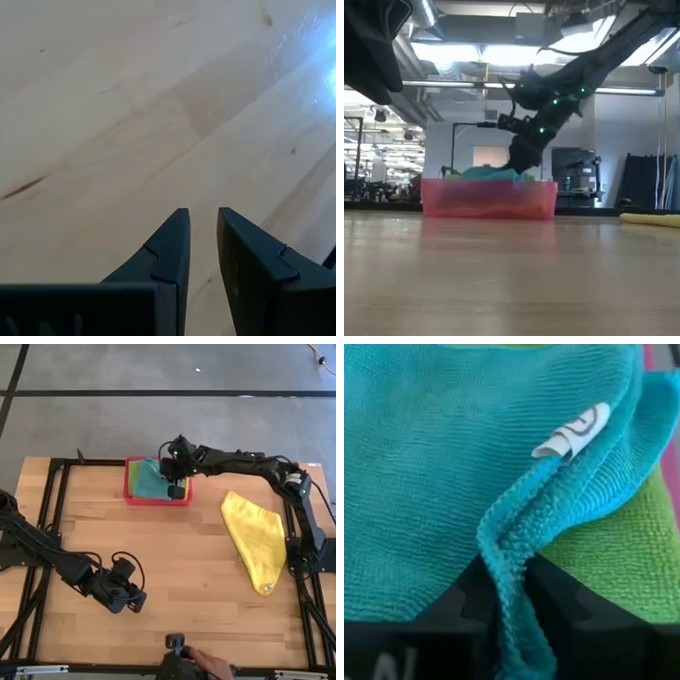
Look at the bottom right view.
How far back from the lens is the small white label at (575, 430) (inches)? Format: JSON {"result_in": 4.1}
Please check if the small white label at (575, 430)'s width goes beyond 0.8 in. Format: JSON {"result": false}
